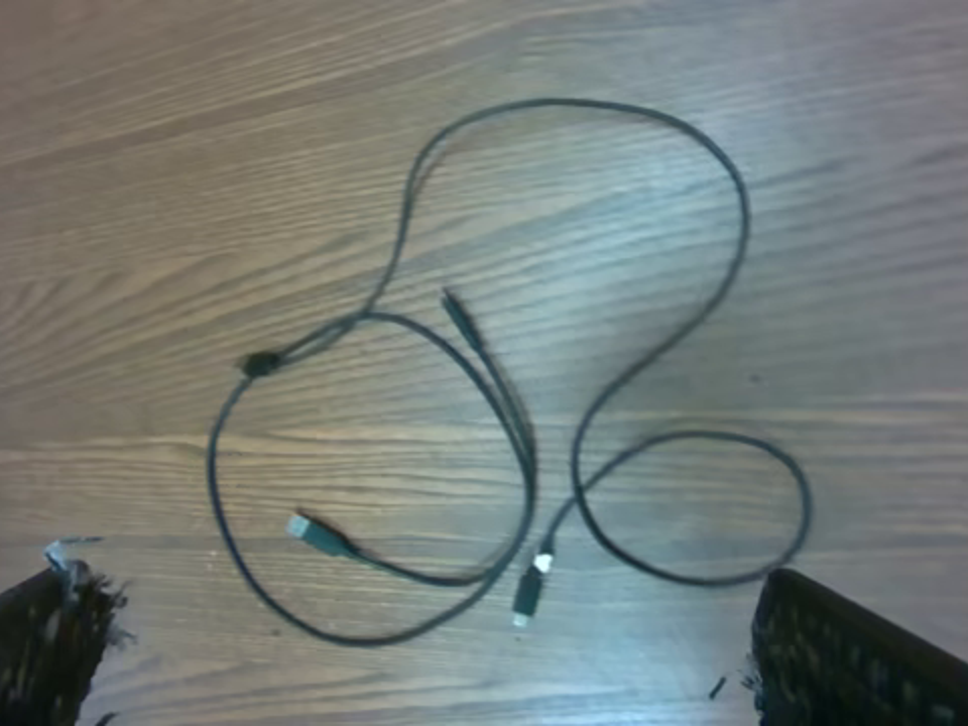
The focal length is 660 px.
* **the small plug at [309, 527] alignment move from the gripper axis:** 8.6 cm left, then 20.2 cm down.
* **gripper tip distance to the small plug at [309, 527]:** 34.5 cm.
